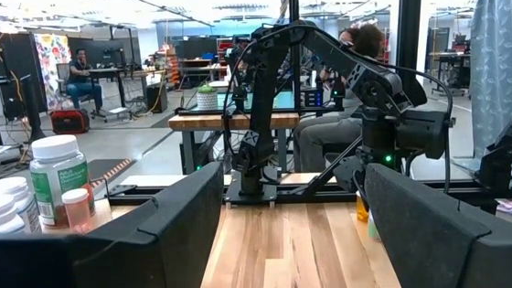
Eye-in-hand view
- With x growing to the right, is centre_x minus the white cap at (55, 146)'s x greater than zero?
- yes
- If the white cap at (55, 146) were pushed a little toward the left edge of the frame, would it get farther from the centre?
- yes
